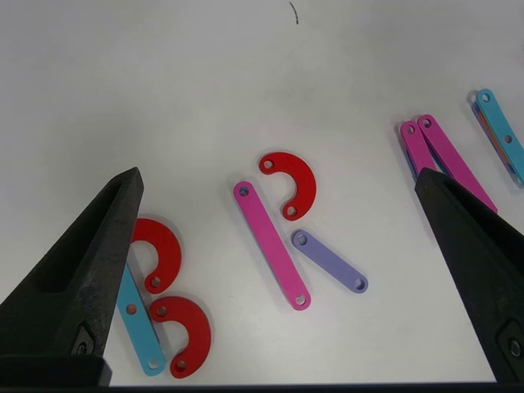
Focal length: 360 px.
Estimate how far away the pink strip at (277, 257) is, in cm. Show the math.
True size: about 13.2 cm
Opposite edges: (238, 182), (304, 309)
Apparent size = sqrt((304 - 238)^2 + (309 - 182)^2) = 143 px
Distance = focal length * true size / apparent size = 360 * 13.2 / 143 = 33.2 cm
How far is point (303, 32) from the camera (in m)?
0.373
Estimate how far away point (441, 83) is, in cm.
38.4
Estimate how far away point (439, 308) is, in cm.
35.3
